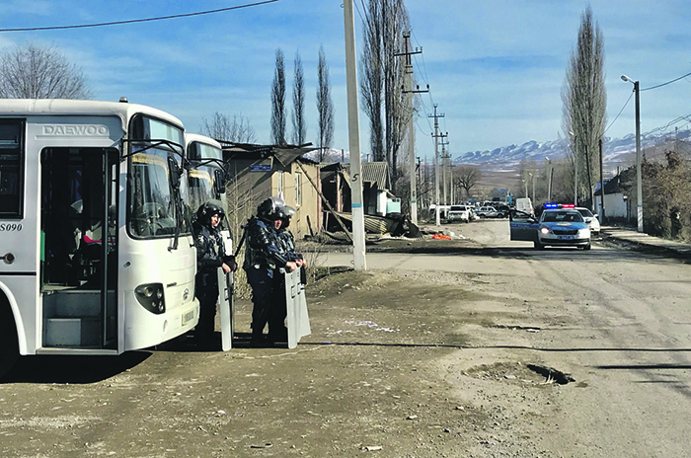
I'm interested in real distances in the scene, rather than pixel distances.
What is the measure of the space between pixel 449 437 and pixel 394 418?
613 mm

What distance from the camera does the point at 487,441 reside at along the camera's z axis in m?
4.94

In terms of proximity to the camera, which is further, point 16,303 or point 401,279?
point 401,279

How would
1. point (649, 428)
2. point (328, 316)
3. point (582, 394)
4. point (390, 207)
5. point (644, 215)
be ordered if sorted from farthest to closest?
point (390, 207)
point (644, 215)
point (328, 316)
point (582, 394)
point (649, 428)

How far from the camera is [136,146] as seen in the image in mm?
6383

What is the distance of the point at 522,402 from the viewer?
19.6ft

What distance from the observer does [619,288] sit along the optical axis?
1361 centimetres

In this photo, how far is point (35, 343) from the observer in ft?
20.8

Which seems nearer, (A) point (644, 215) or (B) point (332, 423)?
(B) point (332, 423)

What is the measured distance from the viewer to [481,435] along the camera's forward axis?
5.07 meters

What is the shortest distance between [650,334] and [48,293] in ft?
24.0

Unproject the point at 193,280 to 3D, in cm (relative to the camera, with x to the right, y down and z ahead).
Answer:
(-167, 57, 743)

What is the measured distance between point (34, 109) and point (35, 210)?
0.96 m

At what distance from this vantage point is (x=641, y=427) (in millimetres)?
5176

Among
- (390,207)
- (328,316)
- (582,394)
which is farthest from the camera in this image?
(390,207)

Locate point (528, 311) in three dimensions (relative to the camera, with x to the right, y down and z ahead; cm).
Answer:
(301, 136, 1112)

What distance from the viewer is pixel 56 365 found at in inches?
292

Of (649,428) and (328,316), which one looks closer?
(649,428)

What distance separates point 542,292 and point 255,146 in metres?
9.90

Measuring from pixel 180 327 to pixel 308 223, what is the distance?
2507 cm

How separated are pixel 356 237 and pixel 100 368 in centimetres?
840

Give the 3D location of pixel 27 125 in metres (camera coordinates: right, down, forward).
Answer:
(-3.01, -0.98, 6.40)

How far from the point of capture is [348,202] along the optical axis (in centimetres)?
4578
